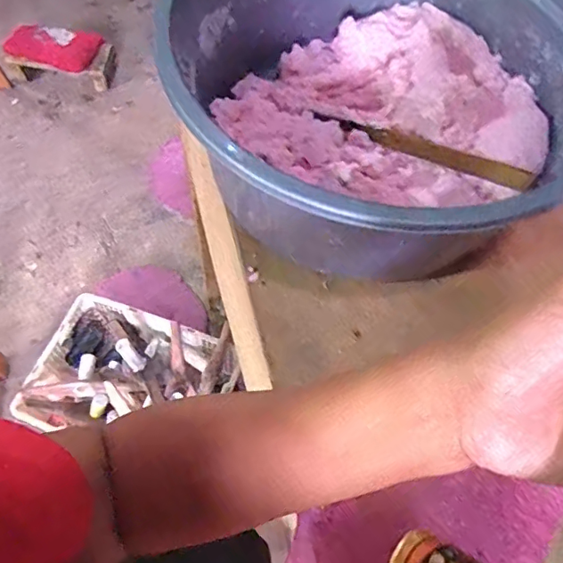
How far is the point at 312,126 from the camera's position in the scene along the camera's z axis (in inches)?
21.57

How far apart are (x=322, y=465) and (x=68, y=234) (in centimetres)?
160.6

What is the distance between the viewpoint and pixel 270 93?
0.61 m

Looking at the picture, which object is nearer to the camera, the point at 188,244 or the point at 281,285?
the point at 281,285

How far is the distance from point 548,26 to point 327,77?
227 millimetres

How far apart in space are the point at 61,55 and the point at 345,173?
1.91m

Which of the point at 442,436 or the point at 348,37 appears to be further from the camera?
the point at 348,37

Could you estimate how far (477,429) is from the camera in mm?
221

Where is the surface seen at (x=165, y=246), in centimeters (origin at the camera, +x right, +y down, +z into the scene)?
(-37.3, -10.9, 165.2)

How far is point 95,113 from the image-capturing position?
1994mm

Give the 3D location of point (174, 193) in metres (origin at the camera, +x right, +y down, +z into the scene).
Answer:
(-0.361, -0.290, 1.743)

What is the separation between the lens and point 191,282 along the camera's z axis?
5.277ft

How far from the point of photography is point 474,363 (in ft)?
0.71

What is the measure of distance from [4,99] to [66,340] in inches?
46.79

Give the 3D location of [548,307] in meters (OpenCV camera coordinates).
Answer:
(0.100, 0.010, 0.203)

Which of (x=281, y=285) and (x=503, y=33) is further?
(x=503, y=33)

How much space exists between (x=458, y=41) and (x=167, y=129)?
4.715 feet

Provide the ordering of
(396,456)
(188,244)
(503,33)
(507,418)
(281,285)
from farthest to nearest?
(188,244), (503,33), (281,285), (396,456), (507,418)

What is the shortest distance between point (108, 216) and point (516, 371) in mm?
1660

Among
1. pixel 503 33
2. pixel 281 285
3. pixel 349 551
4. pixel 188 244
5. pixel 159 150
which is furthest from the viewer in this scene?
pixel 159 150

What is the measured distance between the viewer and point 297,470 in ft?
0.85

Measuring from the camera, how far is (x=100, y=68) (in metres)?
1.99

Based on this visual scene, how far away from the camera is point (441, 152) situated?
0.49 metres
